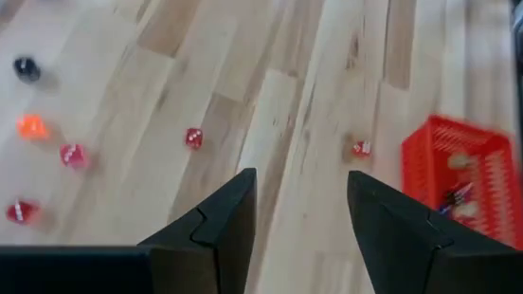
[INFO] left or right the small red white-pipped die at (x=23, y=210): left
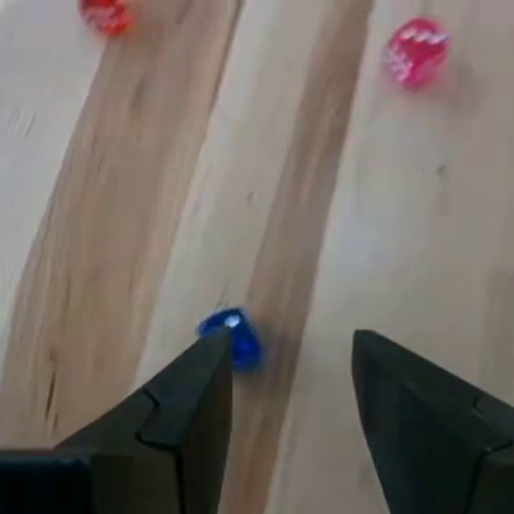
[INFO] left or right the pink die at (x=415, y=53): right
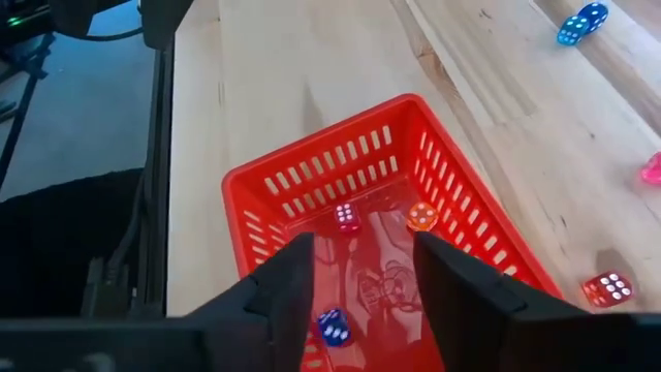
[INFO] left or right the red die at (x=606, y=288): right
